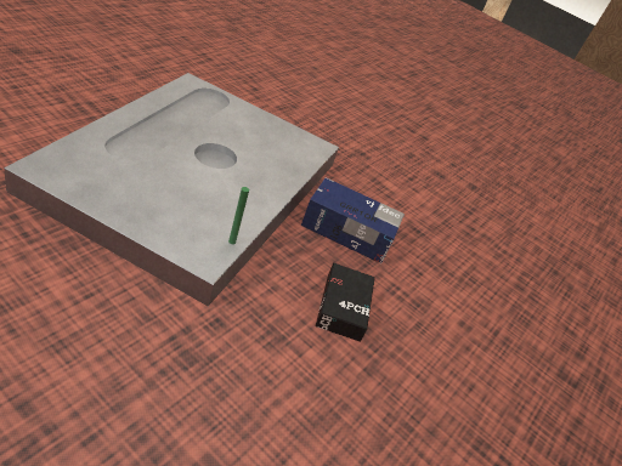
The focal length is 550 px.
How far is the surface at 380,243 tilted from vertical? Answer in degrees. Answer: 0
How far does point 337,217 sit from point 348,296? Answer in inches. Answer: 2.9
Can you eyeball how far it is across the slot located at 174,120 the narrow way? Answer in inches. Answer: 1.4
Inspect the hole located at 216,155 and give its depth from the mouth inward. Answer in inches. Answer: 0.3
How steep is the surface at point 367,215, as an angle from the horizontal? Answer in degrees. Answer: 0
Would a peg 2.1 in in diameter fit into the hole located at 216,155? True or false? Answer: false
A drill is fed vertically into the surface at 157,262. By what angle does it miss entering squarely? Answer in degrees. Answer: 90
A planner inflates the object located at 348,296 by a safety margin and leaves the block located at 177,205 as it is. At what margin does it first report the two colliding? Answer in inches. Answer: 2.1
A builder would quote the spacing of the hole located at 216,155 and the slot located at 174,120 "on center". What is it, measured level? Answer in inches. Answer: 2.2
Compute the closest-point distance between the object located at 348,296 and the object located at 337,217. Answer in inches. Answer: 1.3
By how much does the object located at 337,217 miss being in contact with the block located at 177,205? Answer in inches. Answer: 0.4
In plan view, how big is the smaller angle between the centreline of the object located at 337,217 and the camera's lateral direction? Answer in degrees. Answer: 21
